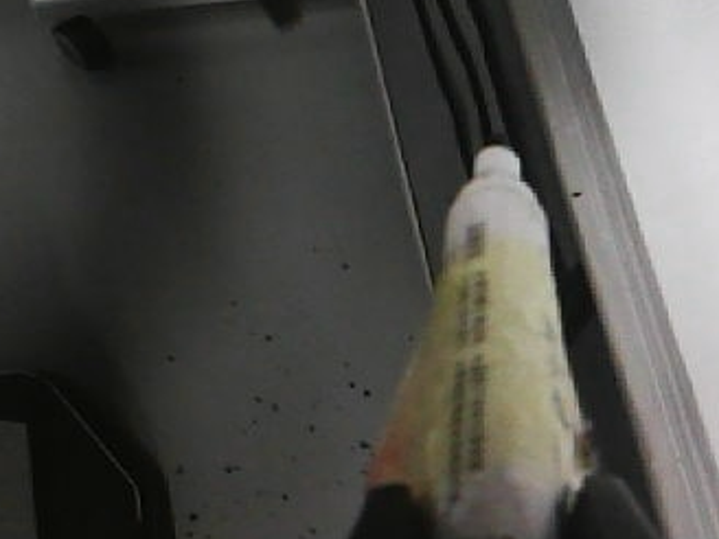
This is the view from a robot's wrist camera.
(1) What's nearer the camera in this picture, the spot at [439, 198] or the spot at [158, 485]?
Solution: the spot at [439, 198]
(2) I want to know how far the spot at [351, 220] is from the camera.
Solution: 4.0 ft
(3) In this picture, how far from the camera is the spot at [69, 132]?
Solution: 4.1 ft
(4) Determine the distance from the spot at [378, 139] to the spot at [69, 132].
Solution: 1.1 ft
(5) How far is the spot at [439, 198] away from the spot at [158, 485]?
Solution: 1.9 ft
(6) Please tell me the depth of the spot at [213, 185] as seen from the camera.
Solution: 4.0 ft
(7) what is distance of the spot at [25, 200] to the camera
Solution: 4.0 ft
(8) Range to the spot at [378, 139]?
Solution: 4.1 ft
